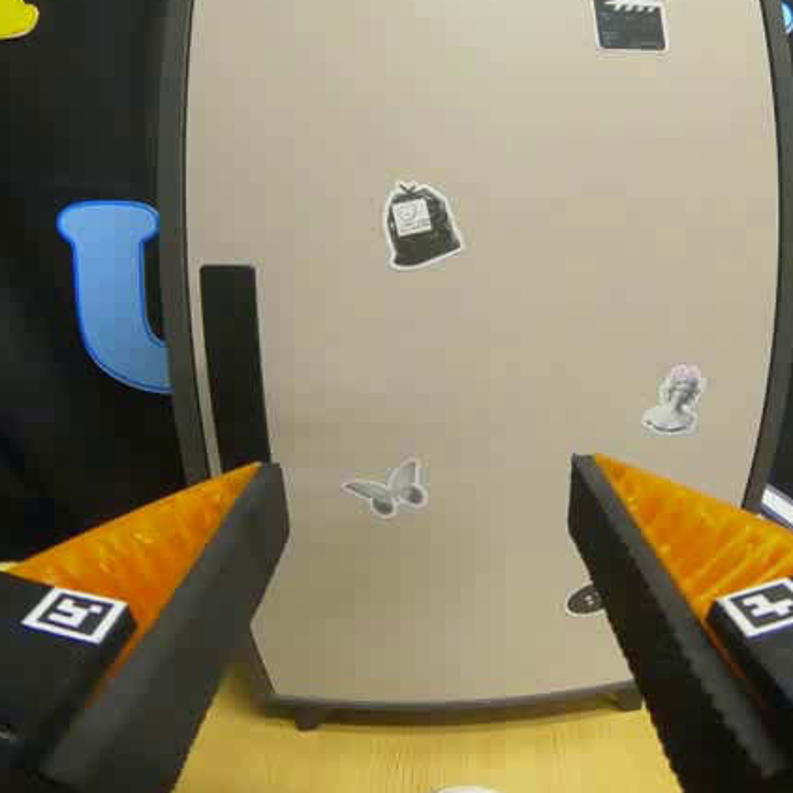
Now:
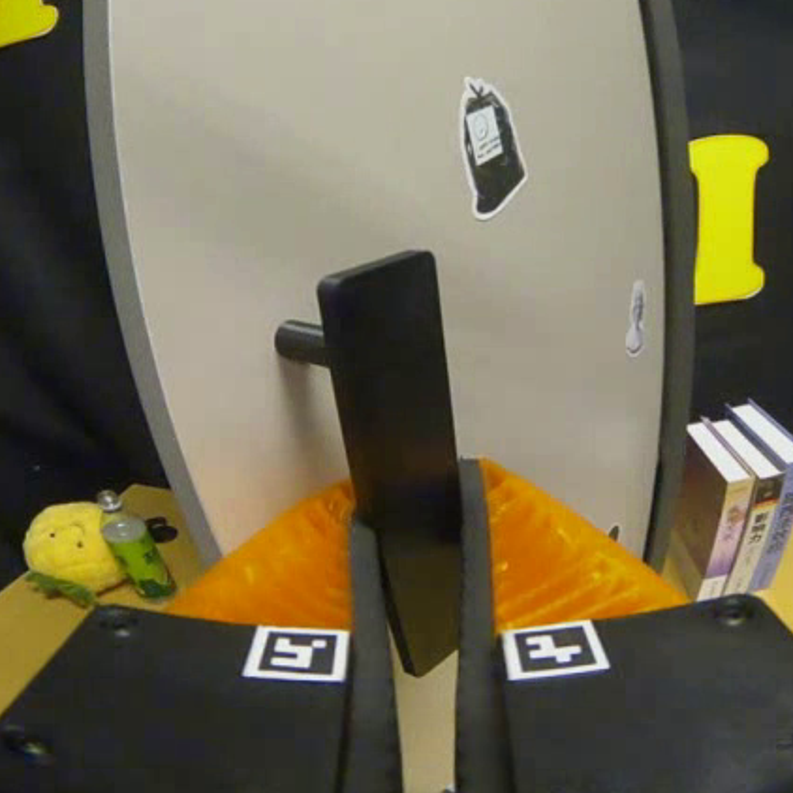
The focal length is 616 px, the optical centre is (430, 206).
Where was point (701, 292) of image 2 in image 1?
hidden
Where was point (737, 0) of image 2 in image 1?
hidden
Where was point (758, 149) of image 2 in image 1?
hidden
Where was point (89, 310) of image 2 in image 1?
[33, 346]
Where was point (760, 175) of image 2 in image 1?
hidden
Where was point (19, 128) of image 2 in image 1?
out of view
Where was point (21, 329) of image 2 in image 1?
out of view
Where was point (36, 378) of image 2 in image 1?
out of view
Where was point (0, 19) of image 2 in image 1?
out of view
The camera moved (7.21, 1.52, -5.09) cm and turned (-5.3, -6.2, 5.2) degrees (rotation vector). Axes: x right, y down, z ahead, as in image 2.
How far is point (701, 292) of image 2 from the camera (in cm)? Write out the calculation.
Match in image 1: hidden, so can't triangulate
Depth ≈ 84.2 cm
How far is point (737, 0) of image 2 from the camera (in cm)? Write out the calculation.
Match in image 1: hidden, so can't triangulate
Depth ≈ 79.9 cm
